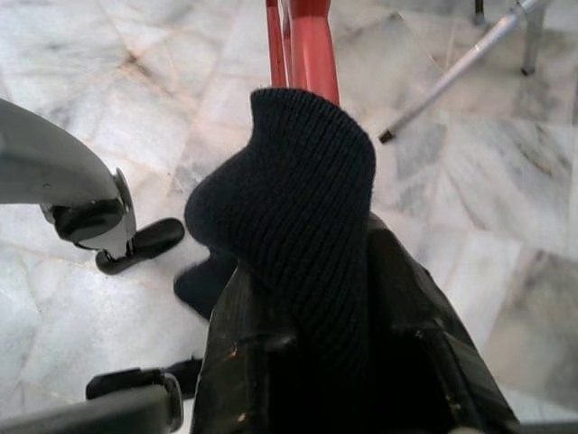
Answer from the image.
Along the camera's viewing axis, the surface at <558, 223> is 862 millimeters out.
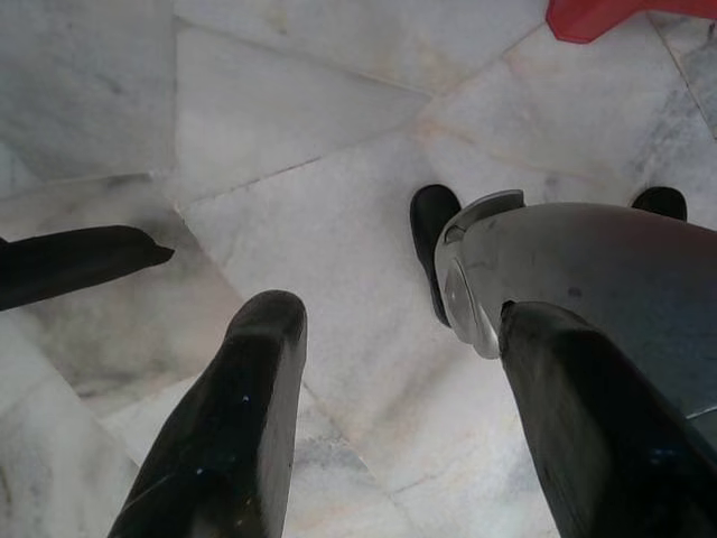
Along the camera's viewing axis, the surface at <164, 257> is 604 millimeters out.
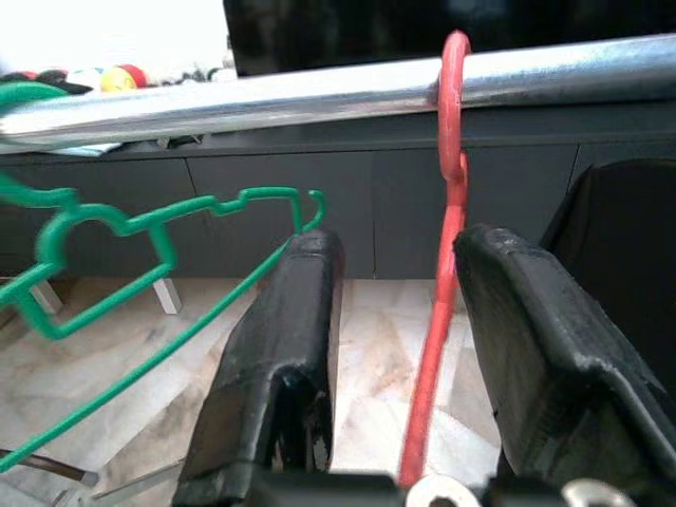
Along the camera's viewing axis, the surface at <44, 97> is 183 millimeters out.
